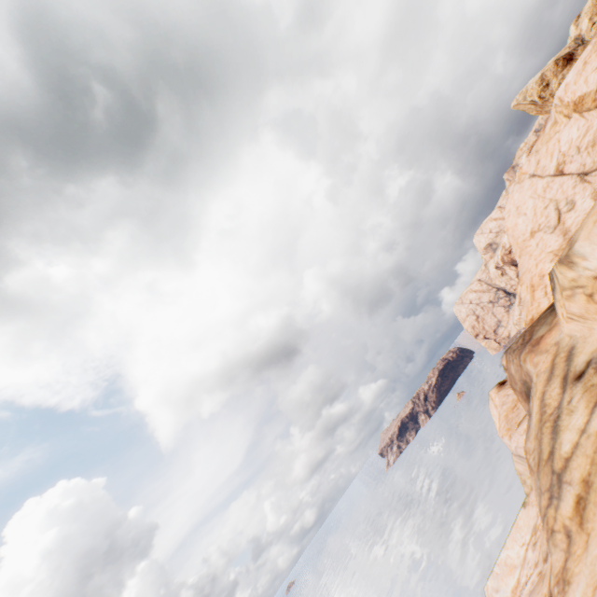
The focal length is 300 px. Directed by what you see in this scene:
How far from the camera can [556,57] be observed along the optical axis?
7262 centimetres

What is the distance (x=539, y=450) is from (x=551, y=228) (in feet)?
48.6

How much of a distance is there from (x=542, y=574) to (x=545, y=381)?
6.23 metres

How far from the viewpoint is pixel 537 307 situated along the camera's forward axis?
17.5 meters

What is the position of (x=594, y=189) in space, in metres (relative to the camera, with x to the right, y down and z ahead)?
(14.87, -5.46, 14.98)

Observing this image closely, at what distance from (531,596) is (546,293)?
14.3 meters

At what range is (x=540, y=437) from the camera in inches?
331

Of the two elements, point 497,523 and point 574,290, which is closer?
point 574,290

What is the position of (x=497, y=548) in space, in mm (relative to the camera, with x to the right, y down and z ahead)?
(32963, 41301, 49406)

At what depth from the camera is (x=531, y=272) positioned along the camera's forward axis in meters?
18.3

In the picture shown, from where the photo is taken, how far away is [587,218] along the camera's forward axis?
23.1 ft

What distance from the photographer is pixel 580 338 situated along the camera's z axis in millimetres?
8633

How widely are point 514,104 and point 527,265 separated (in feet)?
295

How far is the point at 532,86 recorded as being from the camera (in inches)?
2872

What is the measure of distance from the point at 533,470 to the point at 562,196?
1578cm

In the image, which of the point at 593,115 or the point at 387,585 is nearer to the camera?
the point at 593,115

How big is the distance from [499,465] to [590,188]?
73814 mm

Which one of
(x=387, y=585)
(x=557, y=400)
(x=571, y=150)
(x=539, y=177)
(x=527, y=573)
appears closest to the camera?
(x=557, y=400)

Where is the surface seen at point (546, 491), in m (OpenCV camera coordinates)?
(6.09, 4.74, 7.34)

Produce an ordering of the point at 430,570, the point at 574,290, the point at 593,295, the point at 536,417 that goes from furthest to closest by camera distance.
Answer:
the point at 430,570, the point at 536,417, the point at 574,290, the point at 593,295

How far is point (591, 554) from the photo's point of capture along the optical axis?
5422 mm

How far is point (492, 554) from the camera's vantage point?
49.6 m

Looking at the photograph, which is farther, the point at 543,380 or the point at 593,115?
the point at 593,115
